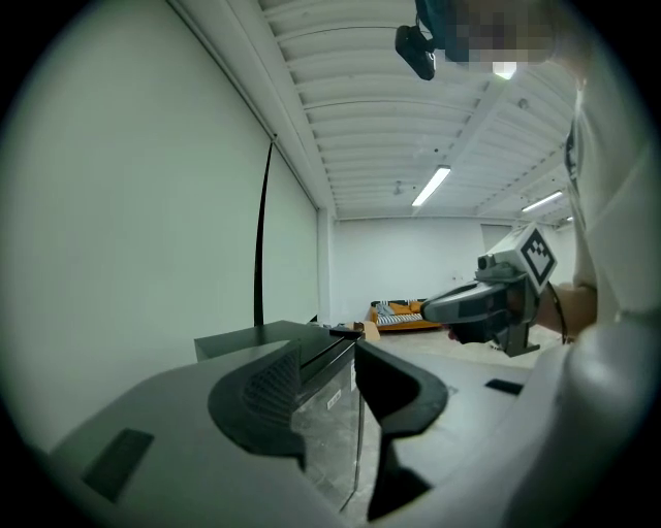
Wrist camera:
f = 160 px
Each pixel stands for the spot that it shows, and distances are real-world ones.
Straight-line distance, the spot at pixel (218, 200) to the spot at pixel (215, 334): 74 cm.
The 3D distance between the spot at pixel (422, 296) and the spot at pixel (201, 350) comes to 426 cm.
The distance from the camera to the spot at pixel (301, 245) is 209 cm.
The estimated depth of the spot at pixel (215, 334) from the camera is 69 cm.
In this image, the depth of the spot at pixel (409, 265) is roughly 369 cm.
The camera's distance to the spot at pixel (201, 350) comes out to 32 cm.
